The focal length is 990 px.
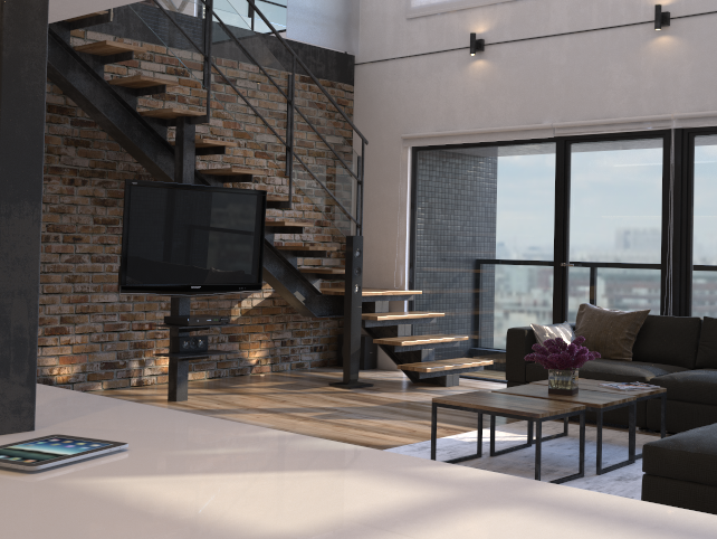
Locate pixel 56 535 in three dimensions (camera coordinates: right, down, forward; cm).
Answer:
(-39, 35, 134)

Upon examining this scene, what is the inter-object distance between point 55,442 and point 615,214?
20.7 feet

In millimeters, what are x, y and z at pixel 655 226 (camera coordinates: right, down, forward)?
(2254, -325, 7395)

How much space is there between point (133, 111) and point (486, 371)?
3614 millimetres

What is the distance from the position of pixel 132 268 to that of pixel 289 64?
118 inches

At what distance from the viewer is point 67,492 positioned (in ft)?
5.14

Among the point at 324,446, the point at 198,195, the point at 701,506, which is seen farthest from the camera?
the point at 198,195

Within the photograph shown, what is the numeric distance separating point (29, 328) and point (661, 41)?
20.5 feet

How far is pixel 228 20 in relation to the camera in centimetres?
708

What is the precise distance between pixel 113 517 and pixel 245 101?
19.7 ft

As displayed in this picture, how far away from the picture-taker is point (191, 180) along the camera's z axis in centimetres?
709

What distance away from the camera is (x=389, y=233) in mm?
9130

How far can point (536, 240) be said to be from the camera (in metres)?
8.11

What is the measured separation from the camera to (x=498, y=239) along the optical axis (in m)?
8.36

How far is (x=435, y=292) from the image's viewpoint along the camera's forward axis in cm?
885

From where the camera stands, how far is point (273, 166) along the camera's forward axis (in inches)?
344

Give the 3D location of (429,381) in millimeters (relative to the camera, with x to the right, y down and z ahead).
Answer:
(590, 926, 8216)

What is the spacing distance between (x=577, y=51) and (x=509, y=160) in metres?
1.08

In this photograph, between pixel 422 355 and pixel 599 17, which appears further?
pixel 422 355

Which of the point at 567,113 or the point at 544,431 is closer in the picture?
the point at 544,431

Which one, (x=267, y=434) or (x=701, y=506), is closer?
(x=267, y=434)

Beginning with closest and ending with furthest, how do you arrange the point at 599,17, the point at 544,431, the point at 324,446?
the point at 324,446
the point at 544,431
the point at 599,17

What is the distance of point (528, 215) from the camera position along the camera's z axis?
8.15 metres
